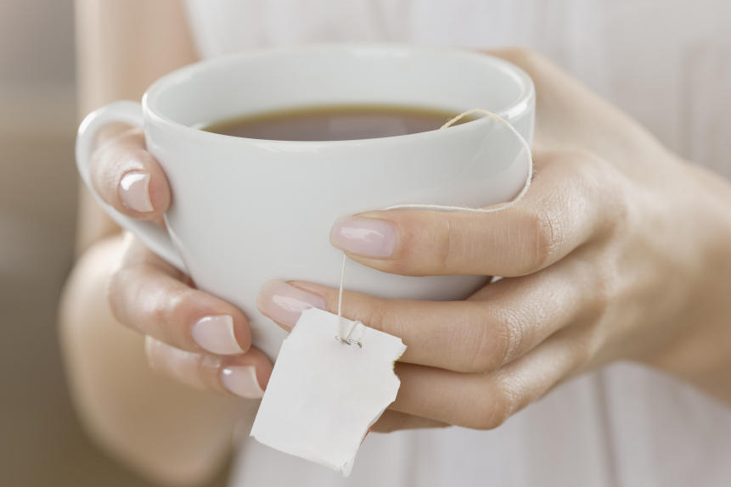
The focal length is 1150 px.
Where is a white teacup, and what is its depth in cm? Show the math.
Pixel: (314, 180)
Edge pixels: (100, 200), (531, 125)
Apparent size = sqrt((531 - 100)^2 + (200 - 125)^2) = 437 px
Real size: about 11.3 cm
Distance from the camera = focal length * real size / apparent size = 1150 * 11.3 / 437 = 29.7 cm
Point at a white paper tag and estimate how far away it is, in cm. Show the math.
Pixel: (327, 389)
Edge pixels: (289, 452), (364, 327)
Apparent size = sqrt((364 - 289)^2 + (452 - 327)^2) = 146 px
Real size: about 3.6 cm
Distance from the camera = focal length * real size / apparent size = 1150 * 3.6 / 146 = 28.4 cm
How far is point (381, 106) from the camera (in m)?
0.372
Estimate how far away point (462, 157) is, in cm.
28.4
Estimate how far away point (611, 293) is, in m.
0.338
